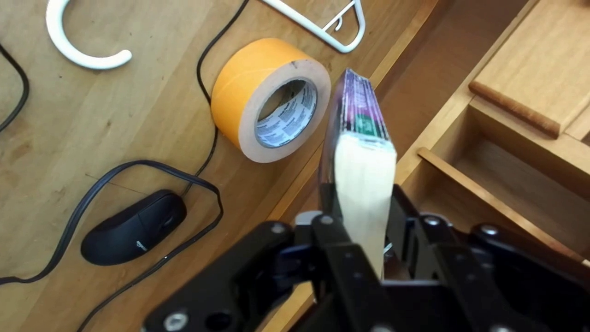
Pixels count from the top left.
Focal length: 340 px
Of the book at (x=365, y=166) and pixel (x=31, y=31), the one with the larger depth is pixel (x=31, y=31).
Of the two, pixel (x=408, y=89) and the tape roll at (x=244, y=91), the farther is pixel (x=408, y=89).
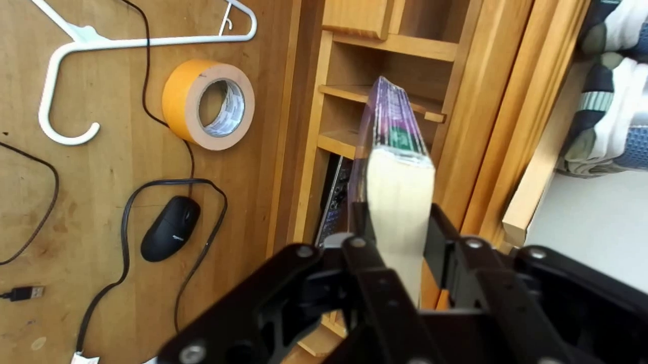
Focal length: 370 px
Of the mouse at (x=171, y=228) and the book at (x=399, y=196), the one with the larger depth is the mouse.
Of the two, pixel (x=13, y=111) and pixel (x=339, y=196), the farther is pixel (x=339, y=196).
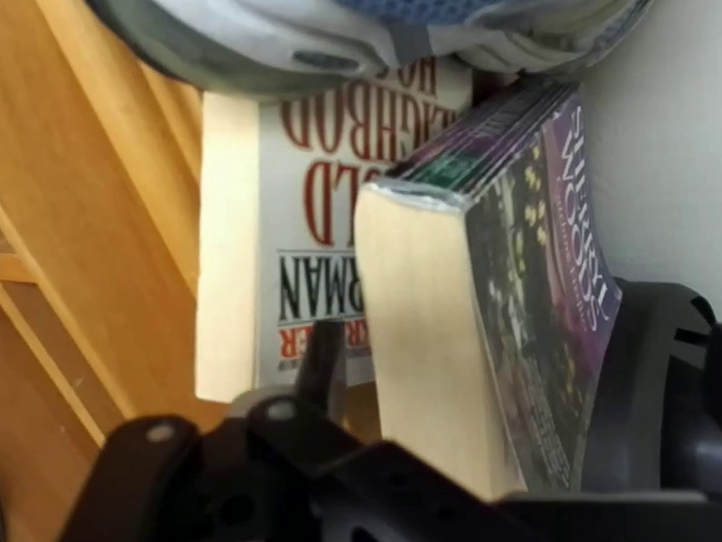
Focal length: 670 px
Of the pale-covered book at (x=307, y=201) and pixel (x=109, y=221), the one with the larger depth is pixel (x=109, y=221).
Of the two, pixel (x=444, y=397) and pixel (x=581, y=220), the farther is pixel (x=581, y=220).
